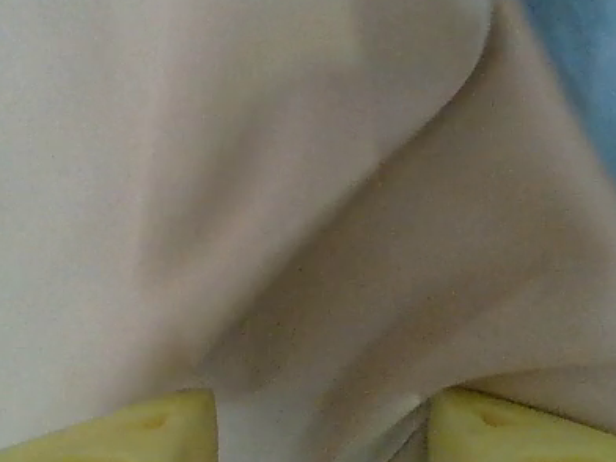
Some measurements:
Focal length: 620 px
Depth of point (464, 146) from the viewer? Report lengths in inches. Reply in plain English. It's about 3.1 inches away.
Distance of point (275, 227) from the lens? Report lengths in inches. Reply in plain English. About 3.4 inches.
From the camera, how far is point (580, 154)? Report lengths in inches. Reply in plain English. It's about 2.9 inches away.
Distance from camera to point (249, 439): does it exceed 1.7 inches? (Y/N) Y
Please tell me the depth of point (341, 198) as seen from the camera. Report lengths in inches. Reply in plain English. Looks like 3.3 inches.
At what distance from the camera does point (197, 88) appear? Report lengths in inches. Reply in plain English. About 3.3 inches.
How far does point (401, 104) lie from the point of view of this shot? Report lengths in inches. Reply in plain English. Roughly 3.0 inches from the viewpoint.
